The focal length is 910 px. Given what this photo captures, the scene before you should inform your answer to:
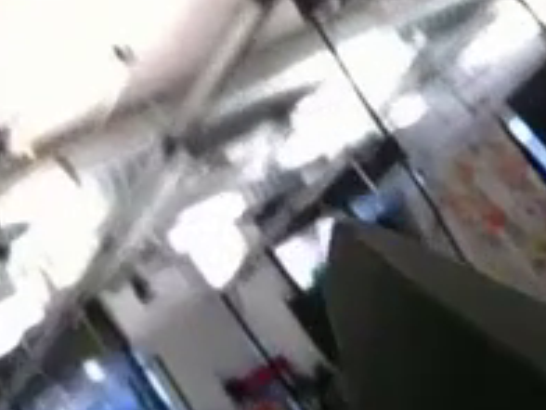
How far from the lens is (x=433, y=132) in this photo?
474.0 centimetres

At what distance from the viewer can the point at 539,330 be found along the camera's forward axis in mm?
85

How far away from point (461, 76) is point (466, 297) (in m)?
4.802

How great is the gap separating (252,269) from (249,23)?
4.698 ft

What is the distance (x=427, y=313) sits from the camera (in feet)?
0.300

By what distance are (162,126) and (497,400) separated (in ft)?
13.311

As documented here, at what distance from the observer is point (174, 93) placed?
404.3 centimetres

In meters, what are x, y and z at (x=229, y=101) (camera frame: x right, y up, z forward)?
(-0.202, 0.467, 4.148)

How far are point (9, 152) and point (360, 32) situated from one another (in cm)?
165.1

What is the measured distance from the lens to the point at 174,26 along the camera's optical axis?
11.751 ft

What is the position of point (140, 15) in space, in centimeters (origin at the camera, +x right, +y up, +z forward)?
(-49.2, 71.1, 335.7)

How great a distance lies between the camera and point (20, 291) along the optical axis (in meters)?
4.260

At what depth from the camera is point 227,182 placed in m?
4.583

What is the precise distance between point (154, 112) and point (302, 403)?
1519 millimetres

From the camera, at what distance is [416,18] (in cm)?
426.4

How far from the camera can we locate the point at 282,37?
407.4cm

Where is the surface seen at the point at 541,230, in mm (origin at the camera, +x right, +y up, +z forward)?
(1120, -88, 4348)
